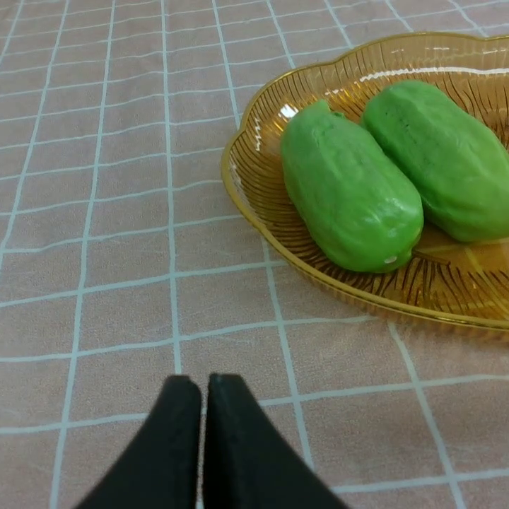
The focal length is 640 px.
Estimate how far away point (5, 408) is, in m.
0.277
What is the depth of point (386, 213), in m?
0.282
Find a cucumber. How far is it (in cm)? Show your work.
Location: (353, 195)
Edges: (306, 227), (387, 157)
Span in pixels = sqrt((387 - 306)^2 + (227 - 157)^2) = 107 px
Physical span ≈ 5.0 cm
Distance = focal length * physical span / span in pixels = 640 * 5.0 / 107 = 29.9 cm
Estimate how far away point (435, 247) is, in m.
0.319
